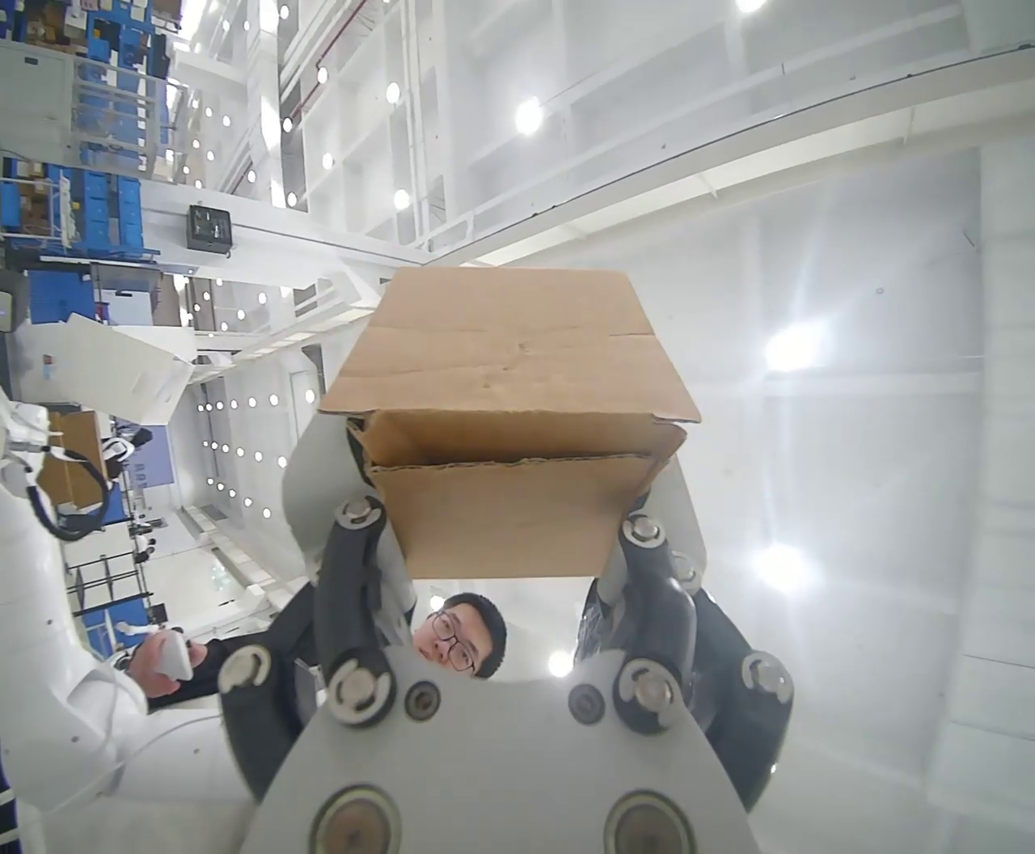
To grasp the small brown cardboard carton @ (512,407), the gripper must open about 7.7 centimetres.
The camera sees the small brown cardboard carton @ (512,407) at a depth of 8.4 centimetres.
